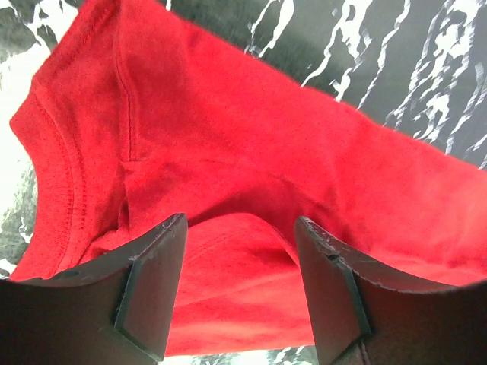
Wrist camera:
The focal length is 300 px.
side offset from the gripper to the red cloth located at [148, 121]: Left: 5.2 cm.
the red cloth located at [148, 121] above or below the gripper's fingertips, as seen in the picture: Above.
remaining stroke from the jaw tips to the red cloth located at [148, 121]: 5.1 cm.
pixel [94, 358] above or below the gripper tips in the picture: Below.
